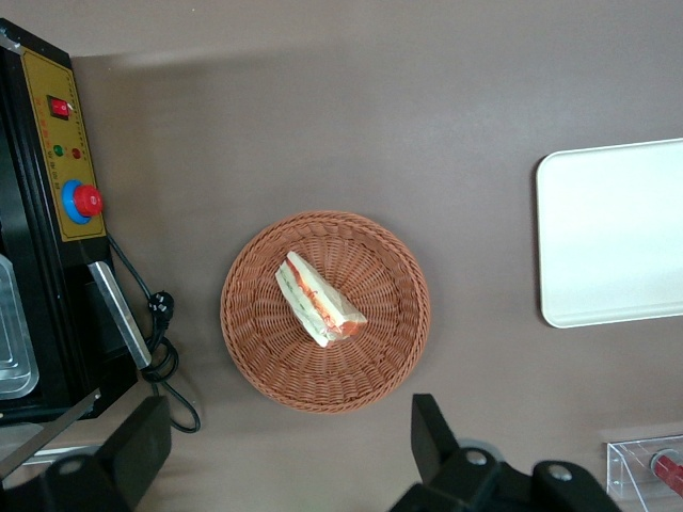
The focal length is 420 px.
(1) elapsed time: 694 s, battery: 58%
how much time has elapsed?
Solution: 694 s
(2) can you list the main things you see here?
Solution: black machine with a cord, wicker basket, sandwich, white tray, clear container, gripper
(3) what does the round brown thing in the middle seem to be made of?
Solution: woven wicker
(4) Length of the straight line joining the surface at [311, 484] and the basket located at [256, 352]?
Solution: 10.0 inches
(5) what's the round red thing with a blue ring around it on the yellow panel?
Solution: it looks like a push button on the front of a black machine.
